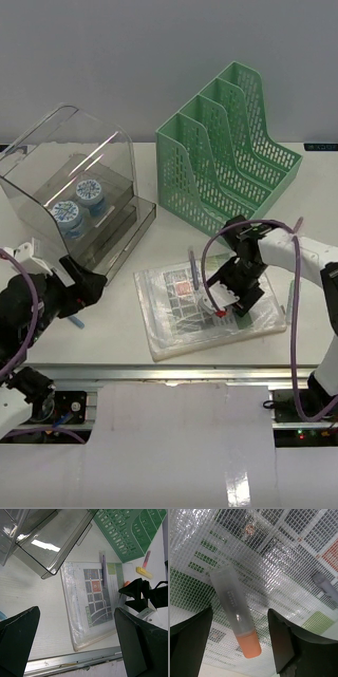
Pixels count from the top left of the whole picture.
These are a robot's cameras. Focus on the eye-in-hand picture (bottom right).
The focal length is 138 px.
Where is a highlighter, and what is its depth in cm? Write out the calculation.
Pixel: (233, 610)
Opposite edges: (226, 616), (248, 608)
Size in pixels = √((248 − 226)² + (616 − 608)²) = 23 px
True size ≈ 2.4 cm
Distance = focal length × true size / size in pixels = 138 × 2.4 / 23 = 14.4 cm
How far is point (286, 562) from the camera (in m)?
0.131
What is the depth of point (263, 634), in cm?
17.8
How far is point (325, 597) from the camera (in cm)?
15.8
